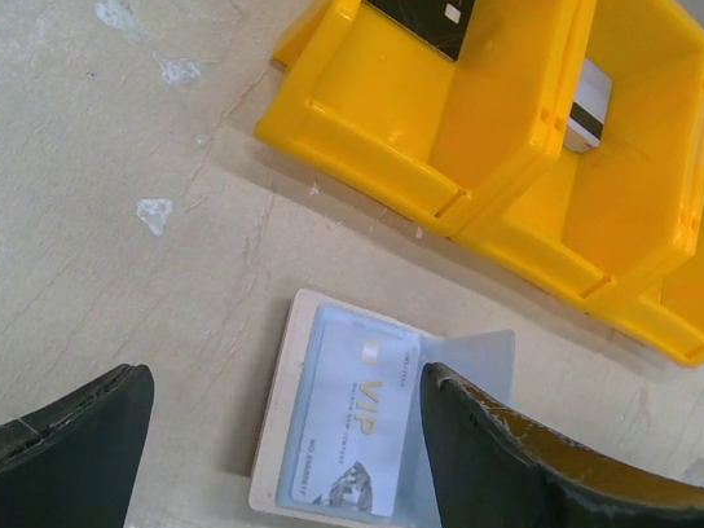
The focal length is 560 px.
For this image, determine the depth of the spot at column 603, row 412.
405 millimetres
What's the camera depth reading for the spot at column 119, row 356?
235 millimetres
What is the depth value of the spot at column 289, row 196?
285 millimetres
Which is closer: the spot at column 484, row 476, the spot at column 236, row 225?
the spot at column 484, row 476
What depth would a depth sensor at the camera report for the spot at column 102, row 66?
240 millimetres
